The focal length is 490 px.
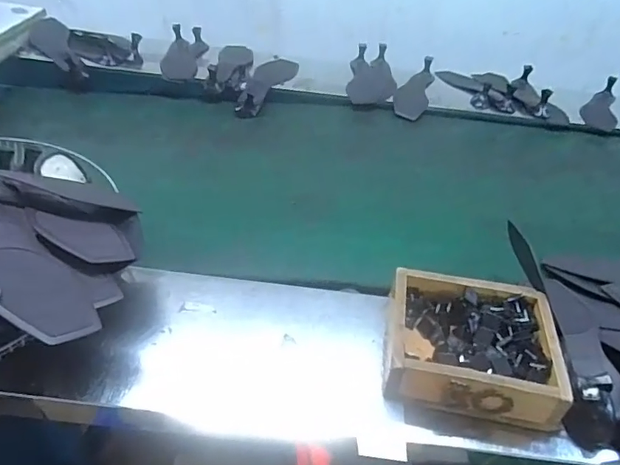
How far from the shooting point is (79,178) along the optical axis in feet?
2.141

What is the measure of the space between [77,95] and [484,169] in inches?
33.96

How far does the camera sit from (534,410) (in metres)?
0.487

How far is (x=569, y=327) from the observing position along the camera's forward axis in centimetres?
60.2

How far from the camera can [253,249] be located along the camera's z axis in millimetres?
743

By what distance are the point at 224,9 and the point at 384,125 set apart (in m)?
1.231

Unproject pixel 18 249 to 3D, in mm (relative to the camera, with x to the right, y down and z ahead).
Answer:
(-290, 17, 486)

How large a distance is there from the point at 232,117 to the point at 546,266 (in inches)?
26.34

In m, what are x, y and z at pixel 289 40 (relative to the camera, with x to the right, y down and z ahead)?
(-0.082, -0.776, 1.967)

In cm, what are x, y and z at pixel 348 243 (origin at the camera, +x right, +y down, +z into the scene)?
(6.2, 1.7, 77.7)

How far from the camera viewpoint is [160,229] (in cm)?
76.0

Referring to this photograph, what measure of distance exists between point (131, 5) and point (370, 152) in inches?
58.24

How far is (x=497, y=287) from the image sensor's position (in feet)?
1.926

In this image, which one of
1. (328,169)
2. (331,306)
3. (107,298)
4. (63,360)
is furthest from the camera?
(328,169)

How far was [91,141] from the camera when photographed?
95.1 centimetres

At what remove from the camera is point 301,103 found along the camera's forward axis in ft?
3.517

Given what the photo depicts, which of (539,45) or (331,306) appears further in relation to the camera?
(539,45)

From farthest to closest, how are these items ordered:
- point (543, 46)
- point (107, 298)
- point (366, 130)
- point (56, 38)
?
1. point (543, 46)
2. point (56, 38)
3. point (366, 130)
4. point (107, 298)

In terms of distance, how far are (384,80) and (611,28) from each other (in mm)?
1230

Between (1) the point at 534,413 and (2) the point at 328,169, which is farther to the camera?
(2) the point at 328,169

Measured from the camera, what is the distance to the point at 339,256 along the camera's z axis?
74.9cm

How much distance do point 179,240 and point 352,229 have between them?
0.276m

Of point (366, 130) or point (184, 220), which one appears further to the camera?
point (366, 130)
